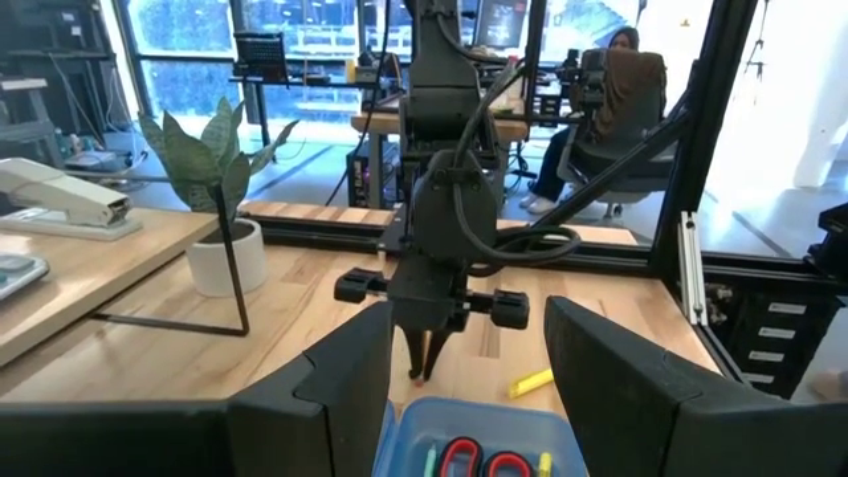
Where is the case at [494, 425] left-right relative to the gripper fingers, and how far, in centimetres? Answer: It comes to 4.4cm right.
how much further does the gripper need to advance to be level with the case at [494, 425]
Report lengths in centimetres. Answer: Estimated 18.4cm.
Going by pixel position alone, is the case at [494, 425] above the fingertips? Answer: No.
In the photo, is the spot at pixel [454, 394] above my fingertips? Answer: No.
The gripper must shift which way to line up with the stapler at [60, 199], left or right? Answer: That's left.
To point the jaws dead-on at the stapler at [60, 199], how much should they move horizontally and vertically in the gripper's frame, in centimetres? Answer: The gripper should go 32.4cm left and 3.3cm down.
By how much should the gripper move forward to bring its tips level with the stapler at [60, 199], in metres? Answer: Around 0.254m to go.
